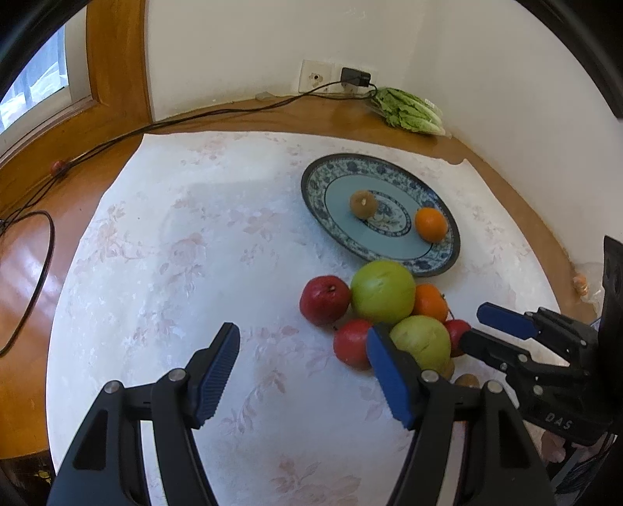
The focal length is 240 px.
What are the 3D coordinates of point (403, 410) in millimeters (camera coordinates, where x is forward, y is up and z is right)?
(66, -48, 34)

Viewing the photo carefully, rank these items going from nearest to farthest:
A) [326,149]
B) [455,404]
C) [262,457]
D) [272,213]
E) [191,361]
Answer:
[455,404]
[191,361]
[262,457]
[272,213]
[326,149]

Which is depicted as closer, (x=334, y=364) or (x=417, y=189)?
(x=334, y=364)

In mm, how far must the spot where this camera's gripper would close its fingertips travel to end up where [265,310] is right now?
39

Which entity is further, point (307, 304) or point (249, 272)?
point (249, 272)

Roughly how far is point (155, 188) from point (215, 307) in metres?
0.156

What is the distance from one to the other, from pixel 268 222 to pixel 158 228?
0.100 metres

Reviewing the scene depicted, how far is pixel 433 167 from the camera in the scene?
1.121 feet

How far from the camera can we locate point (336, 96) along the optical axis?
19.36 inches

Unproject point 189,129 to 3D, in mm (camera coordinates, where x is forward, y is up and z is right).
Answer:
(303, 221, -179)

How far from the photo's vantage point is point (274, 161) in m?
0.263

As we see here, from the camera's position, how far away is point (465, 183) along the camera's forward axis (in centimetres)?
34.0

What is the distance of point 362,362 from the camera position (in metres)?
0.130

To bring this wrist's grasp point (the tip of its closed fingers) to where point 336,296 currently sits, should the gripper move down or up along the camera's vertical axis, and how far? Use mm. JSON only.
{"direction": "up", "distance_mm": 18}

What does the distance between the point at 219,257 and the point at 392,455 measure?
0.189 meters

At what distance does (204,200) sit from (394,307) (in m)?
0.186

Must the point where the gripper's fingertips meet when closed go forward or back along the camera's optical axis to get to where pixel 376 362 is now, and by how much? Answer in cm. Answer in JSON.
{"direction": "back", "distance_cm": 3.0}

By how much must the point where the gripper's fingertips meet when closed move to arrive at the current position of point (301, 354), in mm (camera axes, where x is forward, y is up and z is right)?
(16, -20, 0)

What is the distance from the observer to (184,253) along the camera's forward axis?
17.2 cm

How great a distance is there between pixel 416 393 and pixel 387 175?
0.268 metres

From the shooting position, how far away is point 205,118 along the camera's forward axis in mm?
331

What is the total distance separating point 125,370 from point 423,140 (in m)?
0.611

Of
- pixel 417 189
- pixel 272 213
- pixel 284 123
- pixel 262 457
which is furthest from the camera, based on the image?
pixel 284 123

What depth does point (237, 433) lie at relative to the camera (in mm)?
112

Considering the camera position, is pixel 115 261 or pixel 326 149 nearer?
pixel 115 261

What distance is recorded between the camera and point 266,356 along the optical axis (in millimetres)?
142

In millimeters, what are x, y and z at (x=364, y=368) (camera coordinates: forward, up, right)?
(135, -61, 38)
